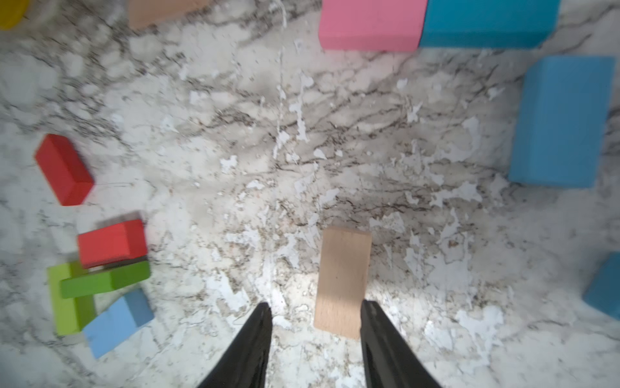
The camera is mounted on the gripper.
Seen from the wrist camera, the light blue block at (461, 23) sits off the gripper axis vertically, at 112 millimeters up.
The sideways and vertical offset from the gripper's axis to the pink block at (360, 25) is 28 millimeters right and 113 millimeters up.
To center on the light blue block at (461, 23), the arm must translate right.
